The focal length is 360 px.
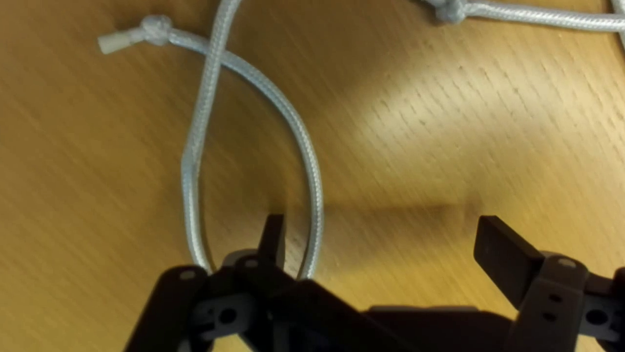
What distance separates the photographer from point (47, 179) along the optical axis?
0.153 m

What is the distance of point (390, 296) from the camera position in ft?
0.582

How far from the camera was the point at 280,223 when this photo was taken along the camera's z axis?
0.145m

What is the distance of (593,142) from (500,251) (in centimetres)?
7.3

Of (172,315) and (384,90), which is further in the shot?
(384,90)

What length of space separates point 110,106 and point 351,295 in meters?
0.137

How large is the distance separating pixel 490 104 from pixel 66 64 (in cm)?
17.5

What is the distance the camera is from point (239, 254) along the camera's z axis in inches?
6.20

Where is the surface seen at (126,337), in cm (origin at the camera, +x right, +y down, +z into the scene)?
(-9.2, 7.9, 17.6)

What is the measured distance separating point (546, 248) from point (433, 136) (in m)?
0.082

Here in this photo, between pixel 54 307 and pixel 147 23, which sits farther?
pixel 54 307

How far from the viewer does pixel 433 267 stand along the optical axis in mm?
174

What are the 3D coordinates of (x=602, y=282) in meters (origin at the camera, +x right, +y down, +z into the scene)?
(0.091, 0.033, 0.113)

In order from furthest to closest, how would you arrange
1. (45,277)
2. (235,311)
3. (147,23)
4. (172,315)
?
(45,277) → (147,23) → (235,311) → (172,315)

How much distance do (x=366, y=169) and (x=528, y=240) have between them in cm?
8.8

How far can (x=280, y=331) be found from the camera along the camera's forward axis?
0.095 meters

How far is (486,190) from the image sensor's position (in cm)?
16.5

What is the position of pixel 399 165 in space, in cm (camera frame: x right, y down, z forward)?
(3.8, -0.6, 16.0)

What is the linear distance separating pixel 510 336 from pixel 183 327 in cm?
7.4

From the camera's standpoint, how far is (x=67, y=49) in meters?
0.140

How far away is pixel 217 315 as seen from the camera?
0.111 meters

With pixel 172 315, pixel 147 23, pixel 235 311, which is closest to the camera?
pixel 172 315
